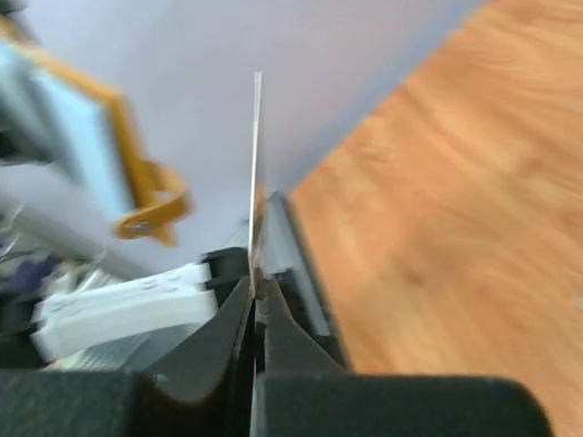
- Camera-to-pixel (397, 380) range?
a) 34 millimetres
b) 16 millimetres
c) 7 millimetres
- a) 34 millimetres
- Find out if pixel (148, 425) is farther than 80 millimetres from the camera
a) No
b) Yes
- a) No
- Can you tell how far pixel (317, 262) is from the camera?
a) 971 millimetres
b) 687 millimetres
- b) 687 millimetres
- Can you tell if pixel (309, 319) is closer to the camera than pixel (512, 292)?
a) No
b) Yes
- a) No
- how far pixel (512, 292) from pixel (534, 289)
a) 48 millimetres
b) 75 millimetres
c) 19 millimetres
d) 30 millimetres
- c) 19 millimetres
